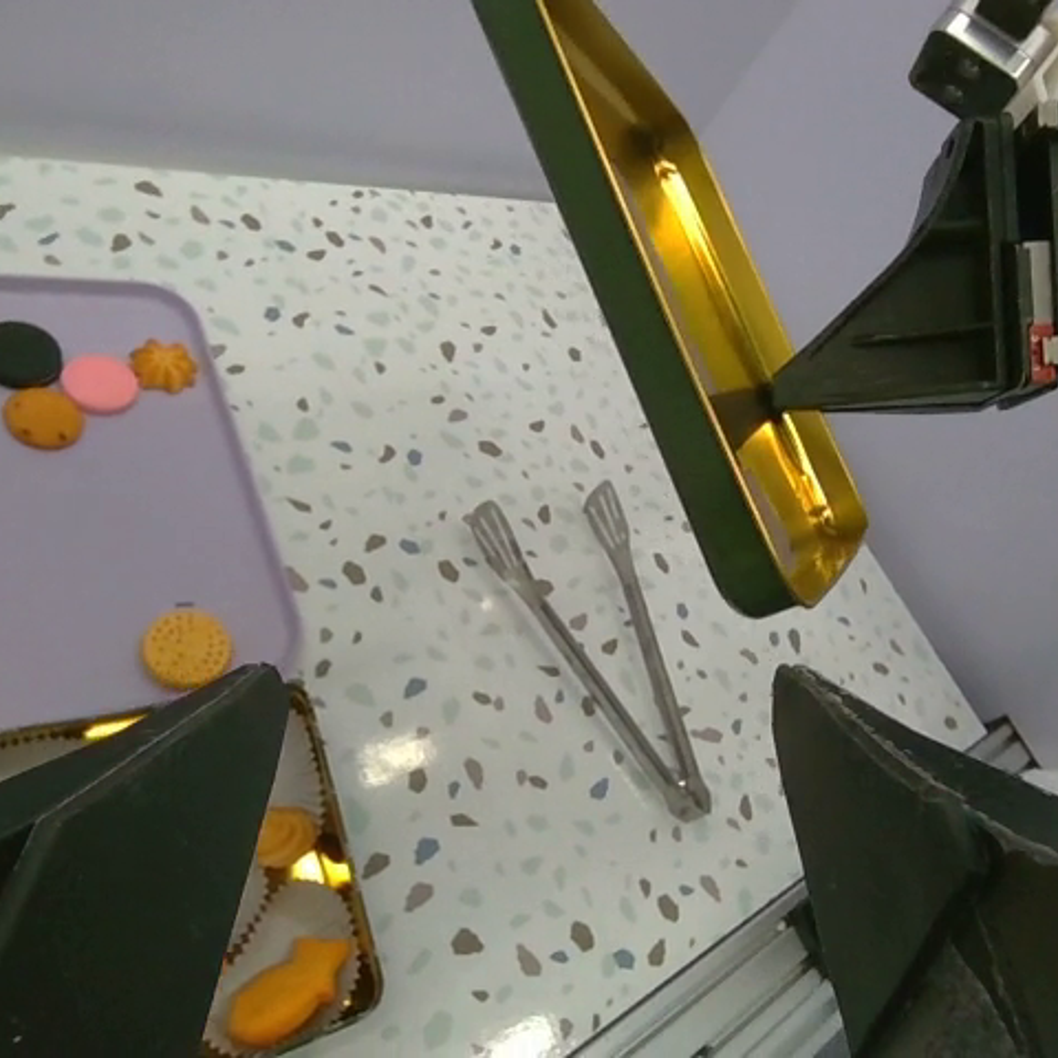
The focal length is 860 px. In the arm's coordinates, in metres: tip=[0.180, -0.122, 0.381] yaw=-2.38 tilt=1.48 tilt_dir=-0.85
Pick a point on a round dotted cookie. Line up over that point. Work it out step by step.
Round dotted cookie: at (188, 649)
Where the gripper would land: (176, 981)
Offset right in the picture: about -0.036 m
Offset up in the picture: about 0.166 m
Picture right, in the arm's axes = (cos(yaw), sin(yaw)) = (cos(-2.38), sin(-2.38)) = (-0.724, -0.690)
Picture up, in the arm's axes = (-sin(yaw), cos(yaw)) = (0.690, -0.724)
Move = offset right * picture right + offset up * picture up = -0.036 * (-0.724, -0.690) + 0.166 * (0.690, -0.724) = (0.141, -0.095) m
Goal = tip + move = (0.180, -0.122) + (0.141, -0.095) = (0.321, -0.217) m
Length of the move = sqrt(0.141^2 + (-0.095)^2) = 0.170 m
Lined up already (within 0.02 m)? 0.170 >= 0.02, so no
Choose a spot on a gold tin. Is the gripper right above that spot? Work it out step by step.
Gold tin: at (605, 177)
Where the gripper would land: (176, 981)
Offset right in the picture: about 0.000 m
Offset up in the picture: about 0.104 m
Picture right, in the arm's axes = (cos(yaw), sin(yaw)) = (cos(-2.38), sin(-2.38)) = (-0.724, -0.690)
Picture up, in the arm's axes = (-sin(yaw), cos(yaw)) = (0.690, -0.724)
Move = offset right * picture right + offset up * picture up = 0.000 * (-0.724, -0.690) + 0.104 * (0.690, -0.724) = (0.072, -0.075) m
Goal = tip + move = (0.180, -0.122) + (0.072, -0.075) = (0.252, -0.197) m
Length of the move = sqrt(0.072^2 + (-0.075)^2) = 0.104 m
Lined up (within 0.02 m)? 0.104 >= 0.02, so no
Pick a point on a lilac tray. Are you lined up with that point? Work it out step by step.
Lilac tray: at (80, 541)
Where the gripper would land: (176, 981)
Offset right in the picture: about -0.109 m
Offset up in the picture: about 0.221 m
Picture right, in the arm's axes = (cos(yaw), sin(yaw)) = (cos(-2.38), sin(-2.38)) = (-0.724, -0.690)
Picture up, in the arm's axes = (-sin(yaw), cos(yaw)) = (0.690, -0.724)
Move = offset right * picture right + offset up * picture up = -0.109 * (-0.724, -0.690) + 0.221 * (0.690, -0.724) = (0.231, -0.085) m
Goal = tip + move = (0.180, -0.122) + (0.231, -0.085) = (0.411, -0.207) m
Length of the move = sqrt(0.231^2 + (-0.085)^2) = 0.246 m
Lined up (within 0.02 m)? 0.246 >= 0.02, so no
